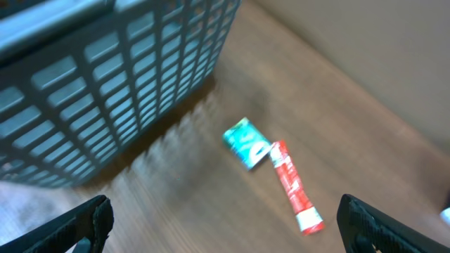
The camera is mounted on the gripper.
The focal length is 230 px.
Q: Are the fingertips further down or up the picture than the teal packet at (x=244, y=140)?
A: down
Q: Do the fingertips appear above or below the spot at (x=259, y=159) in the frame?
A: below
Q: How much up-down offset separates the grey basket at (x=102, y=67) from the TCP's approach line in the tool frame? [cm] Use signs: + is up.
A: +3.7
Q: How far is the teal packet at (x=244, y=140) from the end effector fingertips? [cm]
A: 29.1
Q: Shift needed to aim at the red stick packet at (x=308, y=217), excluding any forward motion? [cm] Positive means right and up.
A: (+13.2, -21.7)
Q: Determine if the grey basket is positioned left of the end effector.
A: yes
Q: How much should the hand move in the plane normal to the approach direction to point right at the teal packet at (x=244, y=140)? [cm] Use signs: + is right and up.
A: (+3.2, -11.7)
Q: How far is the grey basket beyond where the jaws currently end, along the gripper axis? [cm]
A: 10.5
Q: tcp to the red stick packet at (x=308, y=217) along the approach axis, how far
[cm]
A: 19.2
